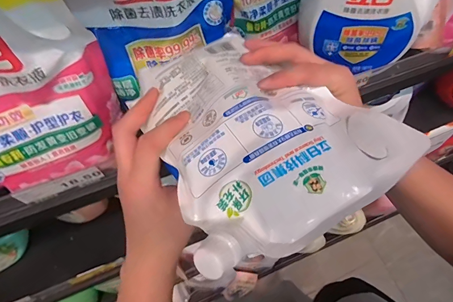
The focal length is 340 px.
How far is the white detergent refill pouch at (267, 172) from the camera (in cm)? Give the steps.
Edge pixels: (186, 222), (418, 130)
True span ≈ 21.6 cm
Apparent span = √((418 - 186)² + (222 - 130)²) = 250 px
Depth = focal length × true span / apparent span = 340 × 21.6 / 250 = 29.4 cm
